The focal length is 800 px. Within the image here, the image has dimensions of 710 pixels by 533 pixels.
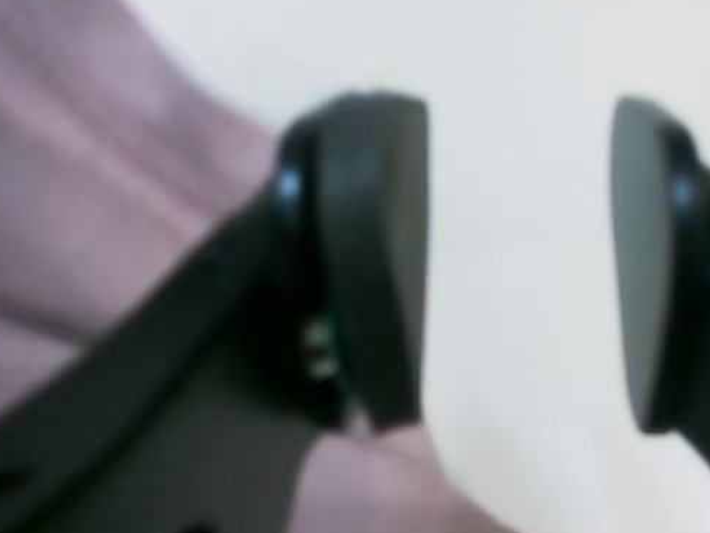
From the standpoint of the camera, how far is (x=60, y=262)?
20.2 cm

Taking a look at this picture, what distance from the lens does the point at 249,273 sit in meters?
0.085

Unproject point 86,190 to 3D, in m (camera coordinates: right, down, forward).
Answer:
(-0.061, -0.019, 0.204)

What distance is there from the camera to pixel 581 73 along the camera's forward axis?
22.3cm

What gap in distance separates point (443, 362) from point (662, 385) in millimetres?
125

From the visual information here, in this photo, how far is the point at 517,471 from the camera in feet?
0.713

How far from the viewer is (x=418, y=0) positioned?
0.217 m

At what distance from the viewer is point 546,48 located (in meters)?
0.222

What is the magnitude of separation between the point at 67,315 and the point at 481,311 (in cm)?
10.0

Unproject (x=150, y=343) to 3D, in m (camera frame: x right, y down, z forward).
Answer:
(-0.018, 0.007, 0.077)

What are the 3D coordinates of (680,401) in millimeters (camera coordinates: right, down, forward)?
(39, 17, 92)

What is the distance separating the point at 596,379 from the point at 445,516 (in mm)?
56

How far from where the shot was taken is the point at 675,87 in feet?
0.746

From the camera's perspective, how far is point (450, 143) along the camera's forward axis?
0.711 feet

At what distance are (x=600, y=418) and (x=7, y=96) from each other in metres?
0.171

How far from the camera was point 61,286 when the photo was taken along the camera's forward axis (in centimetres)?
20.2

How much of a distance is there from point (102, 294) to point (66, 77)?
0.052 metres

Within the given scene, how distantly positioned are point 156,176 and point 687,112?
0.152m
